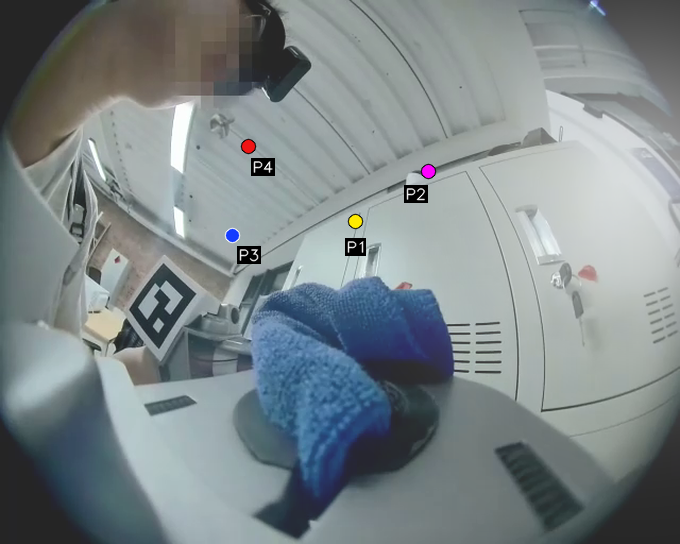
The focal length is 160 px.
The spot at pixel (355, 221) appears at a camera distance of 1.5 ft.
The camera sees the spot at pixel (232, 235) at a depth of 10.0 ft.
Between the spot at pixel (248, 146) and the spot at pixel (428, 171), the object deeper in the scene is the spot at pixel (248, 146).
